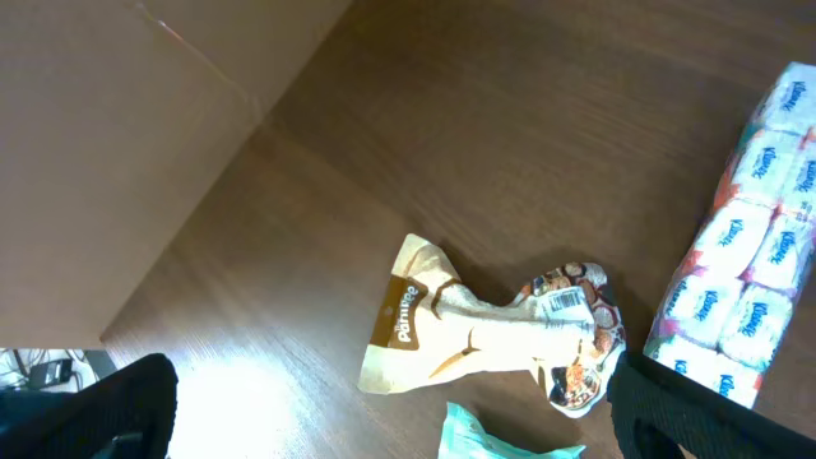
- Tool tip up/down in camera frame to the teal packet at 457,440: down
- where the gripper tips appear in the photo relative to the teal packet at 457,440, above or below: above
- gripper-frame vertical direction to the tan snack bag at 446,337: down
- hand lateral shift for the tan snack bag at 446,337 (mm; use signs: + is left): -34
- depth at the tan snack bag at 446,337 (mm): 360
